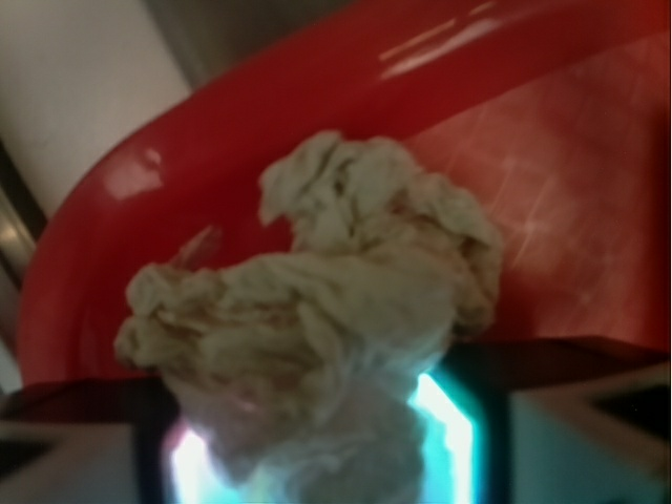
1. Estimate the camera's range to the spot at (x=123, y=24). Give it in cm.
Roughly 6.2 cm.
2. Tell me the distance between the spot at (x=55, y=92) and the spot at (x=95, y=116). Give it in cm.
Best guess: 1.1 cm.
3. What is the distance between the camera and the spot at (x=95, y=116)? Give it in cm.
The depth is 6.8 cm.
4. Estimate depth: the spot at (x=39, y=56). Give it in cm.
6.5 cm, roughly.
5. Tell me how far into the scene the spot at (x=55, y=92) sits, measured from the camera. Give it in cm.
About 6.7 cm.
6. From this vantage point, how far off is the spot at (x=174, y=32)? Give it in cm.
It's 6.2 cm away.
